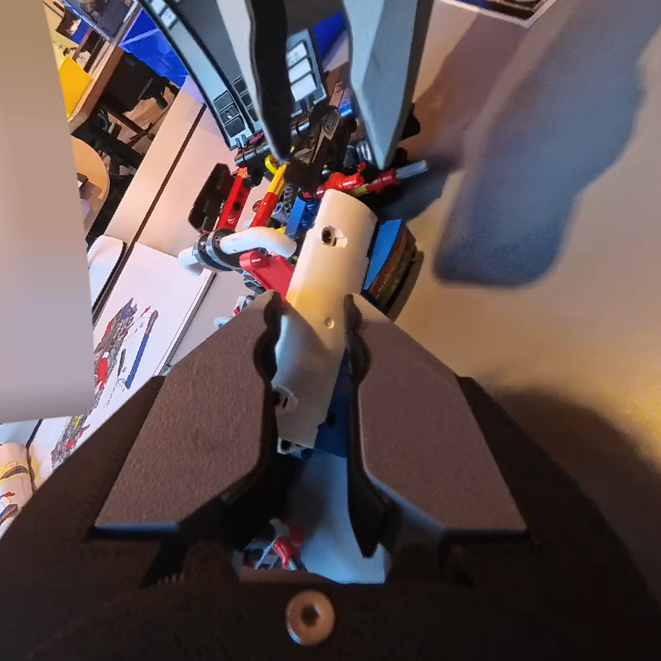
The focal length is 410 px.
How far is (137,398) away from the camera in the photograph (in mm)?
86

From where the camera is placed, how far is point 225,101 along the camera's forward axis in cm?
20.4

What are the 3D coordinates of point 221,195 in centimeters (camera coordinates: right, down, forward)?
(-6.1, -7.3, 22.0)

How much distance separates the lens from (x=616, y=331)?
123mm

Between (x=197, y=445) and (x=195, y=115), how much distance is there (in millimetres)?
557

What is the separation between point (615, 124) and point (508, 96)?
0.053m

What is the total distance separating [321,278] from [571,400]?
3.49 inches

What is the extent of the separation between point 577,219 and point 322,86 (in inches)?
4.72

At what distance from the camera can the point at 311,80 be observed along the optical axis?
0.182 meters

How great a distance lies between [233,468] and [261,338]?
0.042m

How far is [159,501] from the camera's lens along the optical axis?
0.216ft

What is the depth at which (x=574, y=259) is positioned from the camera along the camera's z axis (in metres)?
0.139

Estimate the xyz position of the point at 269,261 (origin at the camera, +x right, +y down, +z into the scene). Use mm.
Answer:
(-25, -27, 162)

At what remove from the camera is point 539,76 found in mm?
180

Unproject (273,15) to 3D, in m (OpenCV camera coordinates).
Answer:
(-0.019, -0.105, 0.135)

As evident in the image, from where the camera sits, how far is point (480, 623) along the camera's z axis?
50 millimetres

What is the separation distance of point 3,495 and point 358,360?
38.8 centimetres

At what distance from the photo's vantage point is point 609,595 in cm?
5.7
